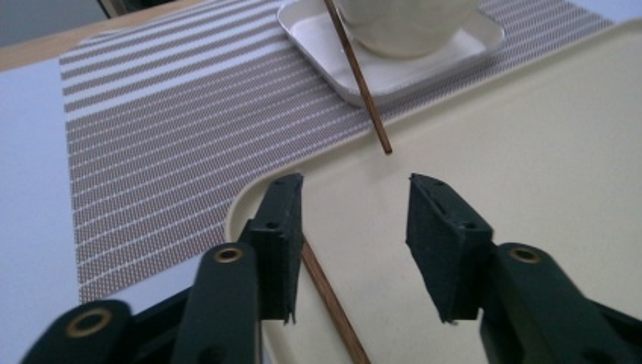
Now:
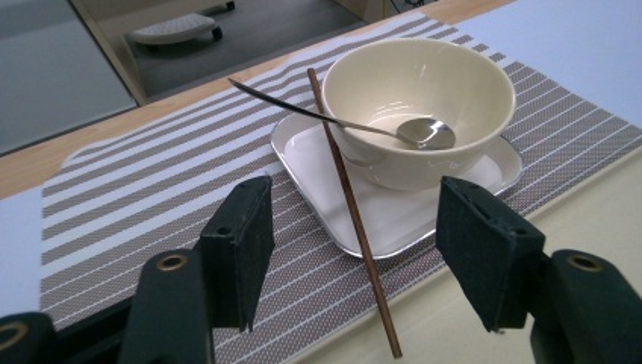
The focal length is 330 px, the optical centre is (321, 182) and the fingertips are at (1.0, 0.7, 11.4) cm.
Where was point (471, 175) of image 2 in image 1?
[458, 48]
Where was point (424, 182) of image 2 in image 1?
[416, 47]
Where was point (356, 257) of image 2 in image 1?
[356, 106]
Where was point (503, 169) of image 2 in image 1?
[485, 43]
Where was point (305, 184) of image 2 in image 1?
[311, 53]
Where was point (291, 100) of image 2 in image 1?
out of view
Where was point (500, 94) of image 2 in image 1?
out of view
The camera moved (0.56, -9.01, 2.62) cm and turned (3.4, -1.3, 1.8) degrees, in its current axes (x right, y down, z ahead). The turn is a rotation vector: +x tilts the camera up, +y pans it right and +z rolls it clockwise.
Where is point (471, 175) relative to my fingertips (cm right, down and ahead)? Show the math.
Same point in image 1: (458, 48)
Lens distortion: small
With the camera's turn undone = (458, 48) rotated by (-3.4, 1.3, -1.8) degrees = (460, 65)
Shift in y = 65 − 175 = -110 px
Pixels from centre = 65 − 182 = -117 px
Depth = (focal length × move down − pixels from centre × move ahead) ÷ shift = (330 × (-9.01) − (-117) × 2.62) ÷ (-110) = (-2973.3 − (-306.54)) ÷ (-110) = -2666.76 ÷ (-110) = 24.2 cm
Right of the camera = (x − centre x) × depth ÷ focal length = (471 − 321) × 24.2 ÷ 330 = 11.0 cm
Down from the camera = (y − centre y) × depth ÷ focal length = (175 − 182) × 24.2 ÷ 330 = -0.5 cm
Offset = (right, down, depth) − fingertips = (11.0, -0.5, 24.2) − (1.0, 0.7, 11.4) = (10.0, -1.2, 12.8) cm
Between the fingers? no
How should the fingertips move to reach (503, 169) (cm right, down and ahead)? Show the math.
Same point in image 1: (485, 43)
Lens distortion: small
With the camera's turn undone = (485, 43) rotated by (-3.4, 1.3, -1.8) degrees = (486, 59)
Shift in y = 59 − 169 = -110 px
Pixels from centre = 59 − 182 = -123 px
Depth = (focal length × move down − pixels from centre × move ahead) ÷ shift = (330 × (-9.01) − (-123) × 2.62) ÷ (-110) = (-2973.3 − (-322.26)) ÷ (-110) = -2651.04 ÷ (-110) = 24.1 cm
Right of the camera = (x − centre x) × depth ÷ focal length = (503 − 321) × 24.1 ÷ 330 = 13.3 cm
Down from the camera = (y − centre y) × depth ÷ focal length = (169 − 182) × 24.1 ÷ 330 = -0.9 cm
Offset = (right, down, depth) − fingertips = (13.3, -0.9, 24.1) − (1.0, 0.7, 11.4) = (12.3, -1.6, 12.7) cm
Between the fingers? no
